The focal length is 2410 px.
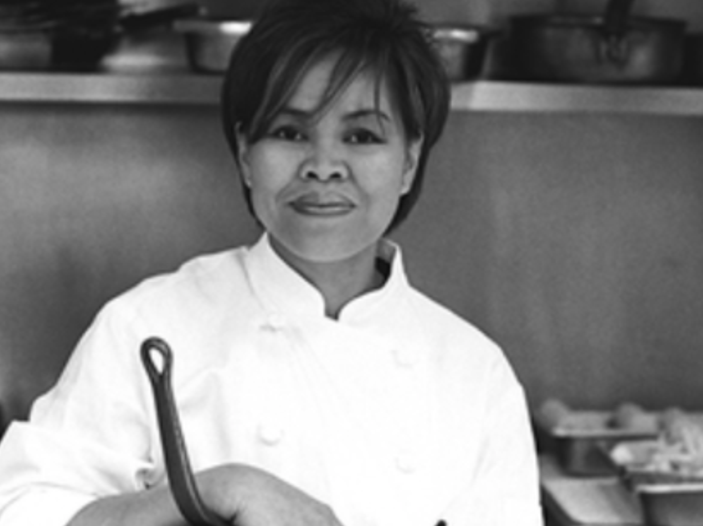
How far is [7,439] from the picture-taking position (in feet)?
8.49

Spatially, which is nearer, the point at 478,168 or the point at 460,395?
the point at 460,395

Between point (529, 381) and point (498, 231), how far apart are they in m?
0.28

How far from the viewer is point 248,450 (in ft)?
9.05

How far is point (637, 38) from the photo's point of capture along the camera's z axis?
3933mm

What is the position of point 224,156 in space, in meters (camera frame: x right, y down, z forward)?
(-0.22, -0.19, 4.28)

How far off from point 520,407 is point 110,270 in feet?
5.21

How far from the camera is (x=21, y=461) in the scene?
256cm

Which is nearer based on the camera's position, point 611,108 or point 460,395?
point 460,395

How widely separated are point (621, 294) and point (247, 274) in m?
1.62

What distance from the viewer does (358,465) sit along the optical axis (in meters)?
2.75

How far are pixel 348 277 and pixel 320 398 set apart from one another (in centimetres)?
15

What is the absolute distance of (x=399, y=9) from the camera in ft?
8.95

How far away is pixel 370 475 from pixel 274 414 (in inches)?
5.2

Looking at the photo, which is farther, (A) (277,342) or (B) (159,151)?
(B) (159,151)

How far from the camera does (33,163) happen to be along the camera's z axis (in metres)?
4.28

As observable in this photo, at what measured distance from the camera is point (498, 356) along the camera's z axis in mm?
2873

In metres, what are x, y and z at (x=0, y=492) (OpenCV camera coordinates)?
(-0.37, 0.24, 2.55)

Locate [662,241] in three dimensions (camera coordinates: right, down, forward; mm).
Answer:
(561, -38, 4330)

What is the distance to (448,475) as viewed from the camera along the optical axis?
9.05ft

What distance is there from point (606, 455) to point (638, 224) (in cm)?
56
